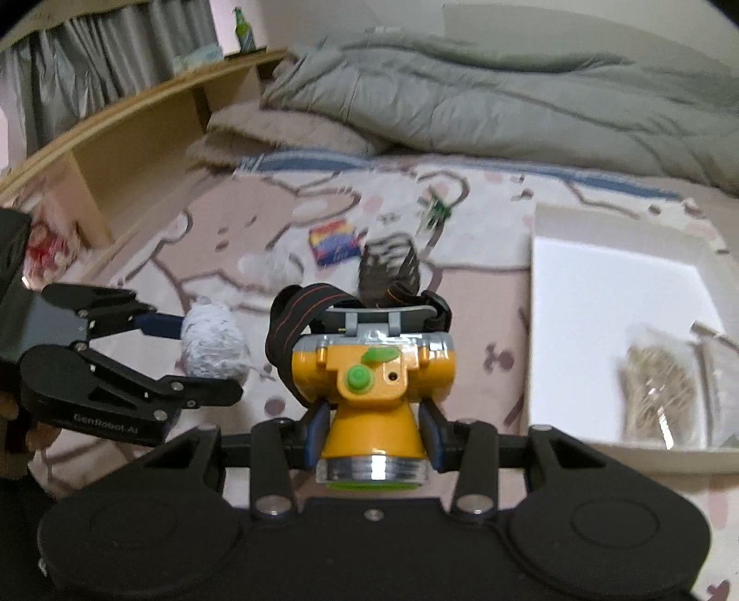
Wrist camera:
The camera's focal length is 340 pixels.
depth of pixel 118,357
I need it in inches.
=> 13.6 inches.
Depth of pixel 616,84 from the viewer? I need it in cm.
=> 58.8 centimeters.
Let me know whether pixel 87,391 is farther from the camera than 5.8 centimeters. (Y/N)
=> Y.
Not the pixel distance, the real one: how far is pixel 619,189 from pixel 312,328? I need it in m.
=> 0.629 meters.
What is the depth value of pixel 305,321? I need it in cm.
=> 13.7 centimeters.
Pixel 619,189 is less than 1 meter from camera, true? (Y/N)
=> Y.
